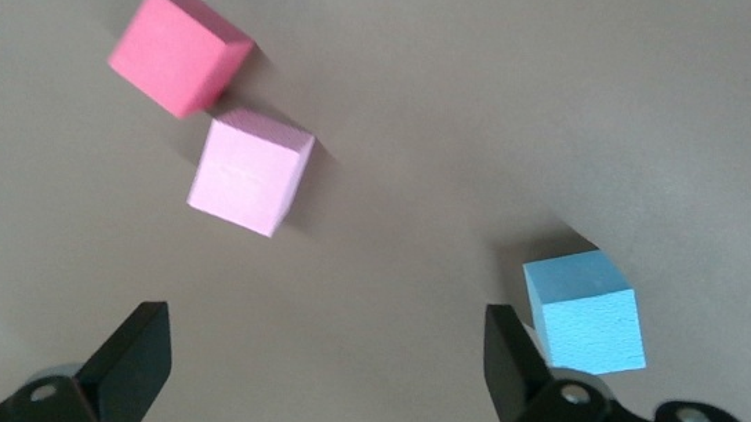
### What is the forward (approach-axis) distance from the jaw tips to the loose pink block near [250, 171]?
The loose pink block near [250, 171]: 19.1 centimetres.

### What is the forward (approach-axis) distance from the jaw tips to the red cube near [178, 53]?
The red cube near [178, 53]: 18.6 centimetres.

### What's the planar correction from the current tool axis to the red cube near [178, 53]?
Go 10.6 centimetres left and 9.7 centimetres up.

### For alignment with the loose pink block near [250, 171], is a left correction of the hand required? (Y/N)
Y

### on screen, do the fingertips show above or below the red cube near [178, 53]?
The fingertips appear below the red cube near [178, 53] in the photo.

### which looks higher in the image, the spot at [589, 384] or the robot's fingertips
The robot's fingertips are higher in the image.

